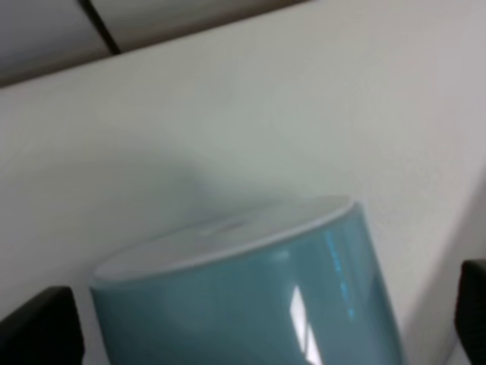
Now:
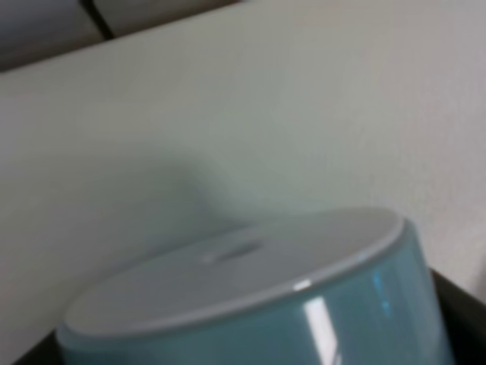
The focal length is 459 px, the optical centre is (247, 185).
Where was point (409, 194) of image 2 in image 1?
[374, 187]
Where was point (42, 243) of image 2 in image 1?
[57, 228]
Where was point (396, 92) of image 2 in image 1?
[362, 99]
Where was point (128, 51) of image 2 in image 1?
[132, 63]
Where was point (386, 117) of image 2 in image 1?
[354, 121]
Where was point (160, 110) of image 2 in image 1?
[159, 114]
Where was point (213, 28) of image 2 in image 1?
[205, 44]
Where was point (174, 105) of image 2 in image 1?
[171, 109]
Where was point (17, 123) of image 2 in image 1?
[36, 124]
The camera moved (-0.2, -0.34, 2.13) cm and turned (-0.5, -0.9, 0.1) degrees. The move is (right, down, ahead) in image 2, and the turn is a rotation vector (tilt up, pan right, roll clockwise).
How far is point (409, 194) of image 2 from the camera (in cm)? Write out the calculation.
Same point in image 1: (374, 187)
Lens distortion: small
With the camera's turn undone = (374, 187) rotated by (0.5, 0.9, -0.1) degrees = (382, 183)
Disparity in x = 382 − 409 = -27 px
Pixels from centre = 382 − 247 = 135 px
Depth = (focal length × move right − pixels from centre × move ahead) ÷ disparity = (459 × (-0.2) − 135 × 2.13) ÷ (-27) = (-91.8 − 287.55) ÷ (-27) = -379.35 ÷ (-27) = 14.1 cm
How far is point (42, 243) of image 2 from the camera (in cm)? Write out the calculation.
Same point in image 1: (57, 228)
Lens distortion: small
With the camera's turn undone = (57, 228) rotated by (0.5, 0.9, -0.1) degrees = (66, 224)
Disparity in x = 66 − 42 = 24 px
Pixels from centre = 66 − 247 = -181 px
Depth = (focal length × move right − pixels from centre × move ahead) ÷ disparity = (459 × (-0.2) − (-181) × 2.13) ÷ 24 = (-91.8 − (-385.53)) ÷ 24 = 293.73 ÷ 24 = 12.2 cm
